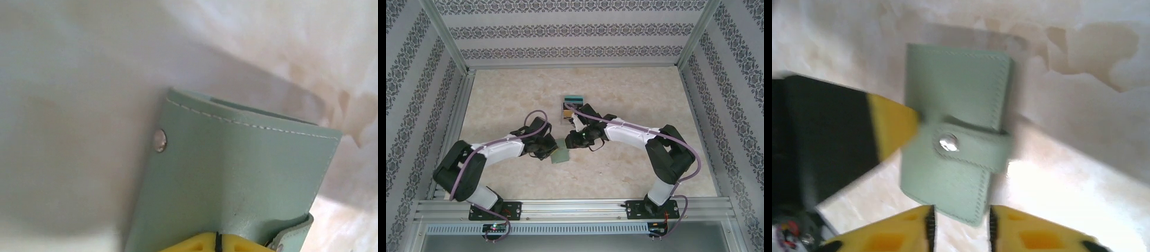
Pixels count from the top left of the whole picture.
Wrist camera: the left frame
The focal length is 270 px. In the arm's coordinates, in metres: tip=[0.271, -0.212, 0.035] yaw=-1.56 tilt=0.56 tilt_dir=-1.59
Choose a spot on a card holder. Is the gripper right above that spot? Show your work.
Card holder: pixel (235, 177)
Where the gripper would land: (191, 212)
Error right in the picture ≈ 0.006 m
Error up in the picture ≈ 0.026 m
Picture right, in the arm's axes = (cos(yaw), sin(yaw)) = (cos(-1.56), sin(-1.56)) = (0.011, -1.000)
Picture up, in the arm's axes = (-sin(yaw), cos(yaw)) = (1.000, 0.011)
Move = error right * picture right + error up * picture up = 0.006 * (0.011, -1.000) + 0.026 * (1.000, 0.011) = (0.026, -0.006) m
Target = tip + move = (0.271, -0.212) + (0.026, -0.006) = (0.297, -0.218) m
Distance to move = sqrt(0.026^2 + (-0.006)^2) = 0.027 m
Lined up (within 0.02 m)? 0.027 >= 0.02, so no
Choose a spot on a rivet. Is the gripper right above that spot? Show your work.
Rivet: pixel (160, 140)
Where the gripper would land: (191, 212)
Error right in the picture ≈ -0.013 m
Error up in the picture ≈ 0.038 m
Picture right, in the arm's axes = (cos(yaw), sin(yaw)) = (cos(-1.56), sin(-1.56)) = (0.011, -1.000)
Picture up, in the arm's axes = (-sin(yaw), cos(yaw)) = (1.000, 0.011)
Move = error right * picture right + error up * picture up = -0.013 * (0.011, -1.000) + 0.038 * (1.000, 0.011) = (0.038, 0.013) m
Target = tip + move = (0.271, -0.212) + (0.038, 0.013) = (0.309, -0.199) m
Distance to move = sqrt(0.038^2 + 0.013^2) = 0.040 m
Lined up (within 0.02 m)? 0.040 >= 0.02, so no
